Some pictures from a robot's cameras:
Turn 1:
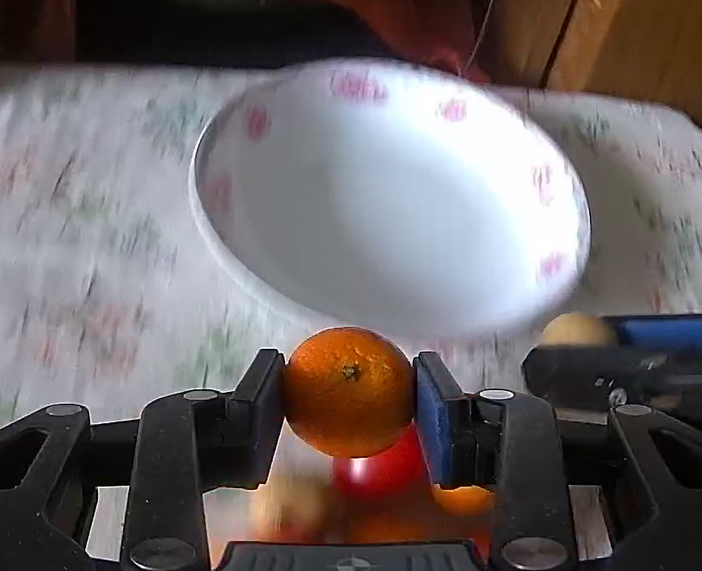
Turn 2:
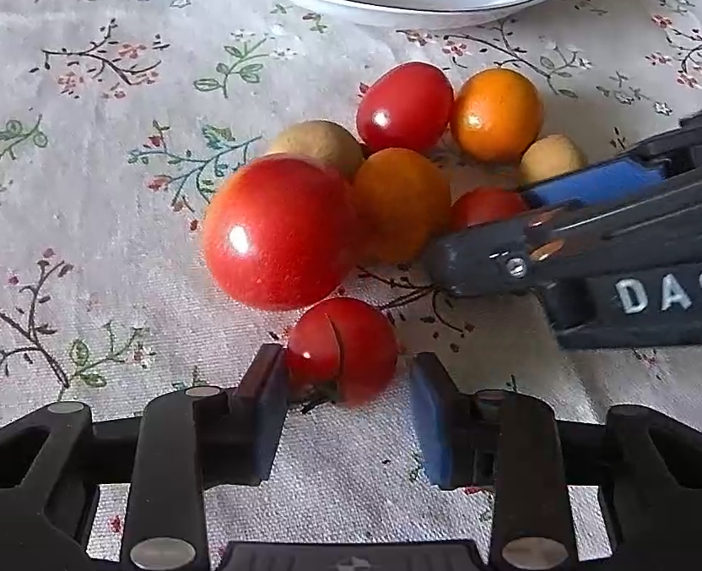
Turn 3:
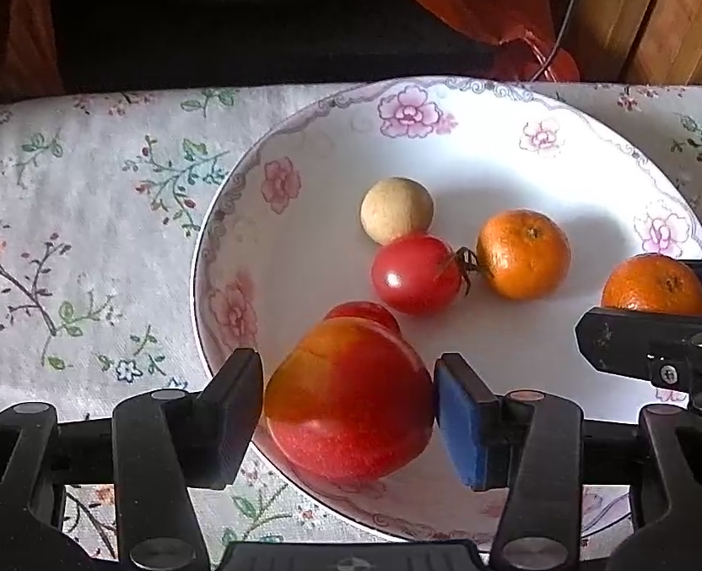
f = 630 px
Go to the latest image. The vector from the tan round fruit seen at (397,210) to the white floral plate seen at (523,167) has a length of 6.7 cm.
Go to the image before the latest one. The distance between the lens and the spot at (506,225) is 15.6 cm.
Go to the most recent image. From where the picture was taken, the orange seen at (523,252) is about 20.9 cm away.
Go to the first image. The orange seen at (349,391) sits 14.1 cm from the camera.
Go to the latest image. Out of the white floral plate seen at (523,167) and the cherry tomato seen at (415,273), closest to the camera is the cherry tomato.
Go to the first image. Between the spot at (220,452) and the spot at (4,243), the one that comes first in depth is the spot at (220,452).
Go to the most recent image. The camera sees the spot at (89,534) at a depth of 17.7 cm.
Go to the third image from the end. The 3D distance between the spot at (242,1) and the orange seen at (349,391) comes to 36.3 cm.
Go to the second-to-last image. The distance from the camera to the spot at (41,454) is 8.1 cm.
